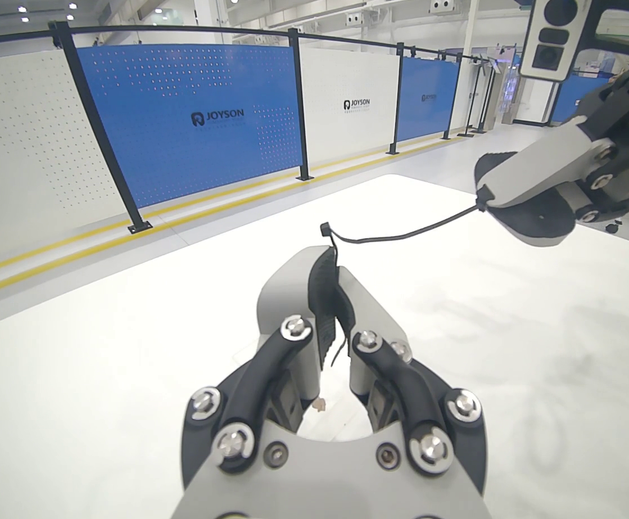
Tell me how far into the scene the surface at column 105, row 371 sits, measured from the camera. 0.9ft
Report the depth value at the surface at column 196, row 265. 1.4ft
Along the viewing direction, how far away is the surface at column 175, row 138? 5.6ft
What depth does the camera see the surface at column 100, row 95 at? 4.7ft
